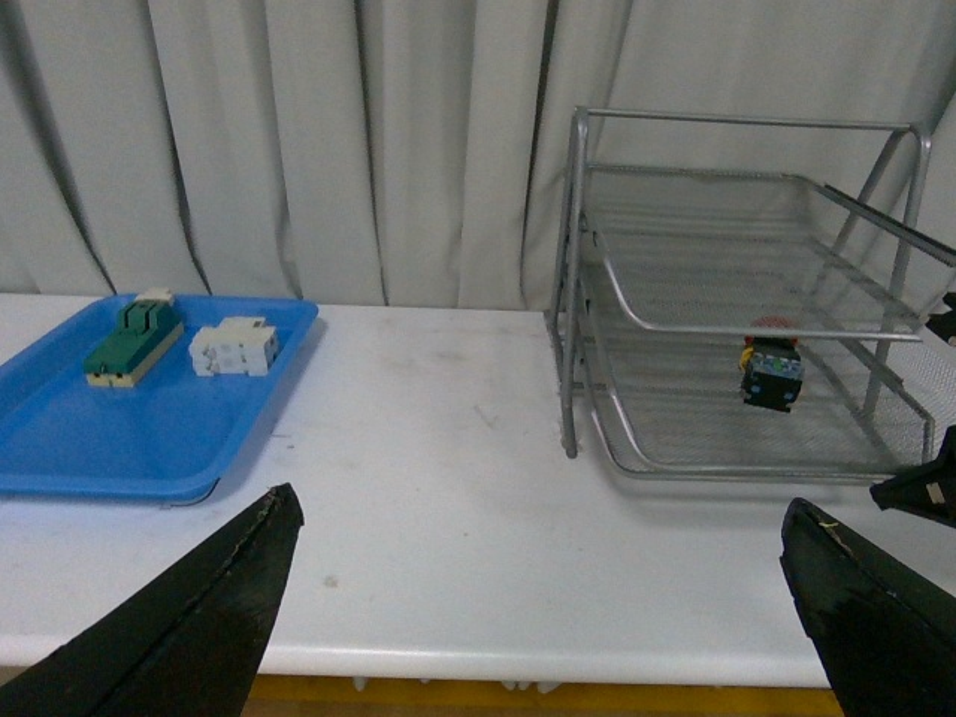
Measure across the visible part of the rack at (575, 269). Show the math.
Physical size ≈ 34.0 cm
Edges: (554, 289), (918, 307)
Apparent size = √((918 − 554)² + (307 − 289)²) = 364 px
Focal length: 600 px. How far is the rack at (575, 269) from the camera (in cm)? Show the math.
Distance from the camera = focal length × physical size ÷ apparent size = 600 × 34.0 ÷ 364 = 56.0 cm
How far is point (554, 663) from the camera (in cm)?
35.2
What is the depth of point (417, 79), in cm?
59.2
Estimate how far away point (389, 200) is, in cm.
66.0
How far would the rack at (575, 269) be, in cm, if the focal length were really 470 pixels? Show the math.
Distance from the camera = focal length × physical size ÷ apparent size = 470 × 34.0 ÷ 364 = 43.9 cm
